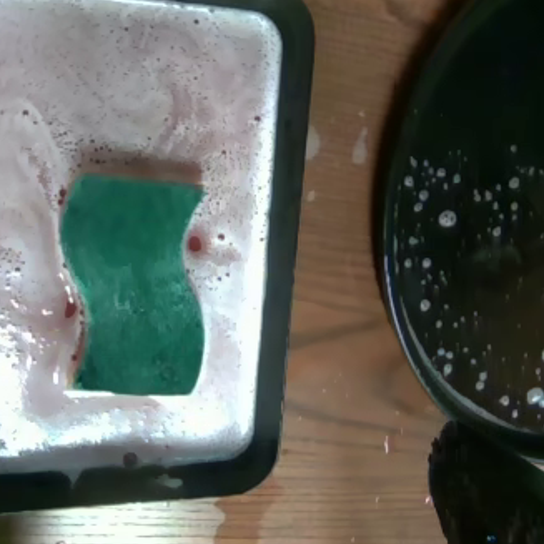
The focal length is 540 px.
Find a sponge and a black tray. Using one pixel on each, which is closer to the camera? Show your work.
Sponge: pixel (137, 281), depth ≈ 27.7 cm
Black tray: pixel (491, 273), depth ≈ 35.8 cm
Depths: 27.7 < 35.8
Answer: sponge
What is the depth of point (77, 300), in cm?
29.1
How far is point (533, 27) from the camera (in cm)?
33.4
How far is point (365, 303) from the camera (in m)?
0.35
